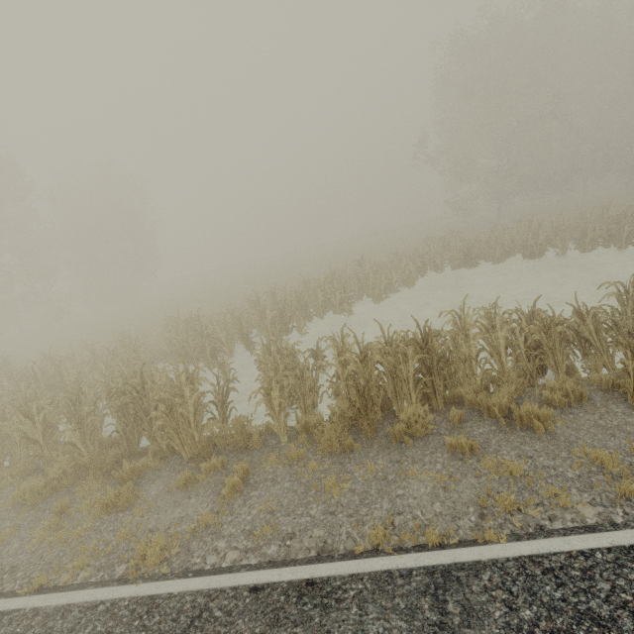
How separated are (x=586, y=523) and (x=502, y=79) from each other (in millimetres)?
34892

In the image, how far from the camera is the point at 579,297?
12.1m

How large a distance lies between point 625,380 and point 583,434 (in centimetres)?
123

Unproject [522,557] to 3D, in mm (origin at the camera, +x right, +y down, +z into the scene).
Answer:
(2268, 2651, 3498)

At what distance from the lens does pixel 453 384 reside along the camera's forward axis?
7172mm

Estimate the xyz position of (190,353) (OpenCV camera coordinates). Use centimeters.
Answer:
(-513, 147, 1287)

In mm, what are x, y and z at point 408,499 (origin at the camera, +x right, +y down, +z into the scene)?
(1355, 2703, 4688)

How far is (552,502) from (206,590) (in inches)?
177

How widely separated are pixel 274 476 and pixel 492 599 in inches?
143

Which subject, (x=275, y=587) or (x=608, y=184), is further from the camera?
(x=608, y=184)

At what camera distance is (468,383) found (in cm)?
694

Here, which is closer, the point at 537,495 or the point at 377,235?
the point at 537,495

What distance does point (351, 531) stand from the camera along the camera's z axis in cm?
442

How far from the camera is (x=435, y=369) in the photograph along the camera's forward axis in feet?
21.2

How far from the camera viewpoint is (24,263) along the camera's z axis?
27922 millimetres

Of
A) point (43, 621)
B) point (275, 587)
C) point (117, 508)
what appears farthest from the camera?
point (117, 508)

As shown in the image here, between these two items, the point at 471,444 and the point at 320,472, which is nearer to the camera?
the point at 471,444

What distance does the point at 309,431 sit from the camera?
22.0 ft

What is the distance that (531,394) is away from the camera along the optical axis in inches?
248

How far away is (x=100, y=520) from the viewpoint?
18.9 feet

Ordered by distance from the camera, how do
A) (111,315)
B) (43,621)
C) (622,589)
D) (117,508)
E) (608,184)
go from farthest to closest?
(608,184) > (111,315) > (117,508) > (43,621) > (622,589)
